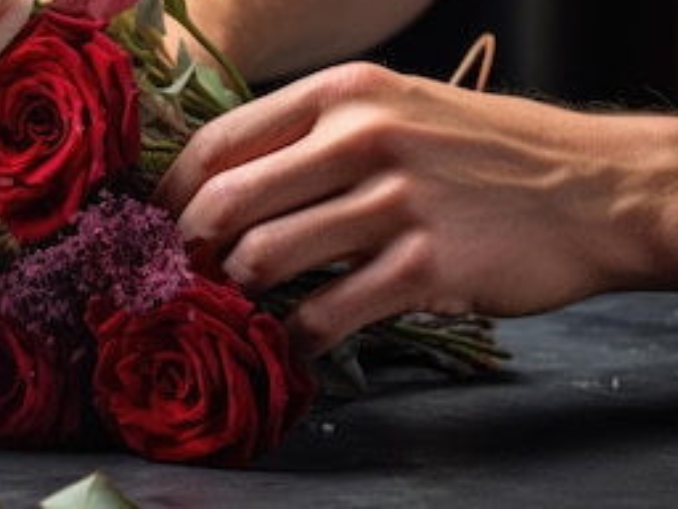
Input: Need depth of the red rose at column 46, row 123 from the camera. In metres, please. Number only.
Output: 1.130
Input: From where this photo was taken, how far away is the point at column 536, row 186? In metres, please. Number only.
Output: 1.185
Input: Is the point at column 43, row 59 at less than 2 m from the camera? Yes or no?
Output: Yes
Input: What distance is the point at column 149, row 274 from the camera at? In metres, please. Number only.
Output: 1.127
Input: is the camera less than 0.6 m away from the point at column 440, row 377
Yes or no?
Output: No
